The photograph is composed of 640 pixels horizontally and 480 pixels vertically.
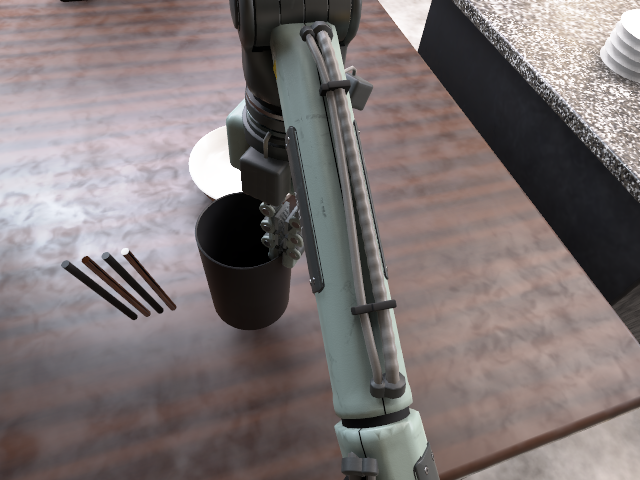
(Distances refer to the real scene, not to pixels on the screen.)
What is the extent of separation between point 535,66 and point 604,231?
0.423 m

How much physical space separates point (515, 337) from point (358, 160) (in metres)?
0.510

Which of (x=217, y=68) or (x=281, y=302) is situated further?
(x=217, y=68)

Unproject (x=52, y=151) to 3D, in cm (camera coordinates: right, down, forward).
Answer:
(-43.7, -14.5, 77.1)

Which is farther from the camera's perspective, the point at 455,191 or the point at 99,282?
the point at 455,191

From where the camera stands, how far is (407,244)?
723mm

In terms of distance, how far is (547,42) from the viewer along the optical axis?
1207 millimetres

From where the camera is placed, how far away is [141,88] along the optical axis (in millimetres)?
884

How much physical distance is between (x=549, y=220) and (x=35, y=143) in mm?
1162

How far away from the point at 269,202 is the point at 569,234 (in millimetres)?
1058

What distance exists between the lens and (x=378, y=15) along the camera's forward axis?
1.115 m

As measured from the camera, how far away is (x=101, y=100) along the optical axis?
85.4 cm

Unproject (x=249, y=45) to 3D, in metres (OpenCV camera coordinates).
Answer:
(-0.040, -0.110, 0.268)

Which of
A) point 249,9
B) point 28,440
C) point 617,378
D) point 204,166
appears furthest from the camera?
point 204,166

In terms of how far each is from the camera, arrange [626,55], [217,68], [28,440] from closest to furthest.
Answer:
1. [28,440]
2. [217,68]
3. [626,55]

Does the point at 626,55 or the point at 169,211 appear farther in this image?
the point at 626,55

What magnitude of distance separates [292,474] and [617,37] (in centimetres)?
122.7

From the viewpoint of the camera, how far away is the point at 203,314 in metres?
0.625

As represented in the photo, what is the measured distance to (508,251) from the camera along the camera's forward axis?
732 millimetres

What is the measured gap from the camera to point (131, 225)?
27.50 inches

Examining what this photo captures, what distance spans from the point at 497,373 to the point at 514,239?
23.4 centimetres

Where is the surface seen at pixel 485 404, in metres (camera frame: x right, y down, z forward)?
(0.206, 0.204, 0.587)

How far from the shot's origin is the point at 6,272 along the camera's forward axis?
2.085 feet
